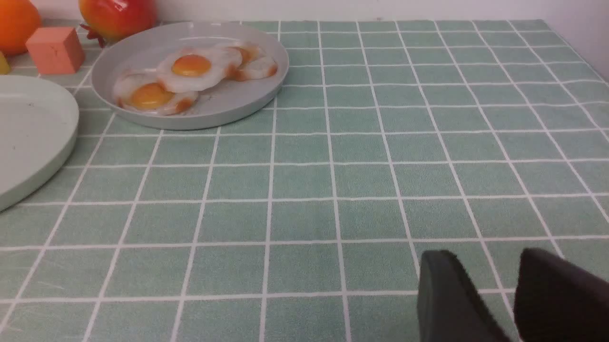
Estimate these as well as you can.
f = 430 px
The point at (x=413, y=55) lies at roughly 485 mm from the camera.
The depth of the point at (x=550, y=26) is 559 mm.
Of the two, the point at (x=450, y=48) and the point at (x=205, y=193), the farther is the point at (x=450, y=48).
